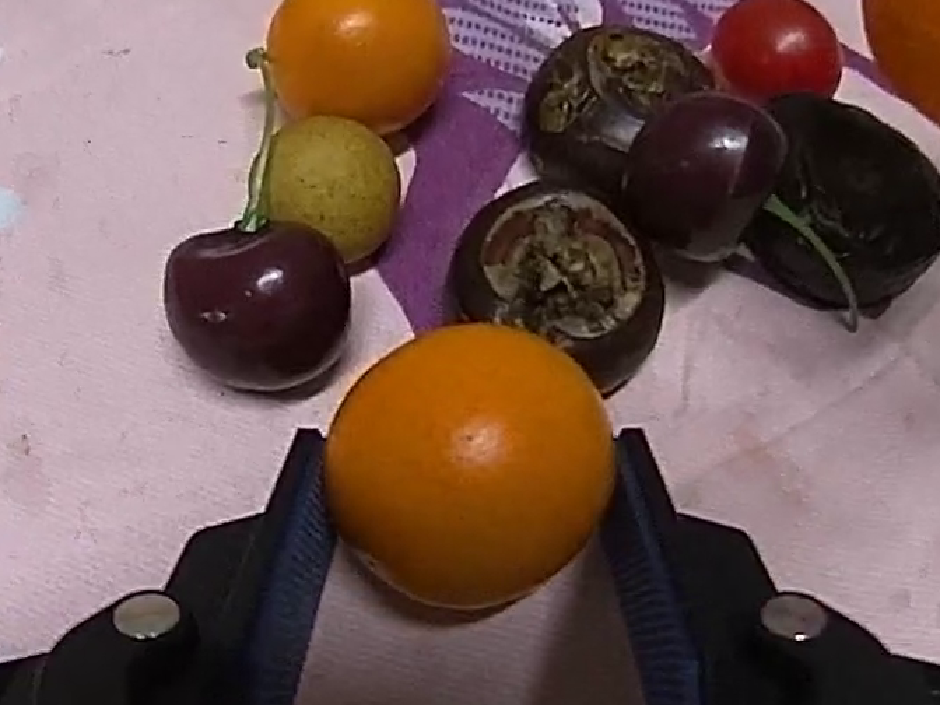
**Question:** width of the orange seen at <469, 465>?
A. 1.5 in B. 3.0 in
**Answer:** A.

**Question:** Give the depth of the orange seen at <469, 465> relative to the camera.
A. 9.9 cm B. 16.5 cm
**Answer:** A.

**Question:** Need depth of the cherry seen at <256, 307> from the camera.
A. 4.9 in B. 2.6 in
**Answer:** A.

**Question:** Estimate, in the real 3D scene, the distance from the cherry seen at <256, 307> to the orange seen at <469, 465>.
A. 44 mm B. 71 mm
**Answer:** A.

